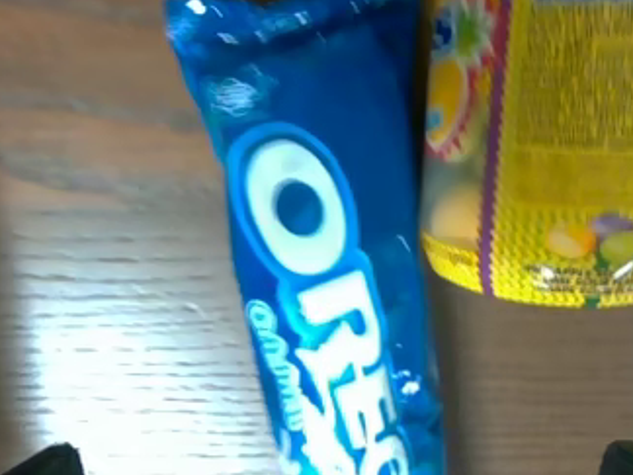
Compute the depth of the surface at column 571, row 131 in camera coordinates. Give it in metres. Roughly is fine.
about 0.11 metres
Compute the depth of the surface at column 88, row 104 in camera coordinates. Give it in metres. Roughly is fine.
about 0.17 metres
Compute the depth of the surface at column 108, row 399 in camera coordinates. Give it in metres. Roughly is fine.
about 0.19 metres
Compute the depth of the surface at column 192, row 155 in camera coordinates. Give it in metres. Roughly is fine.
about 0.17 metres
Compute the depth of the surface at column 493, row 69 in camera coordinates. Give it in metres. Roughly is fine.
about 0.12 metres
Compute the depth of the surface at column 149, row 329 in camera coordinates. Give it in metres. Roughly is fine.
about 0.18 metres
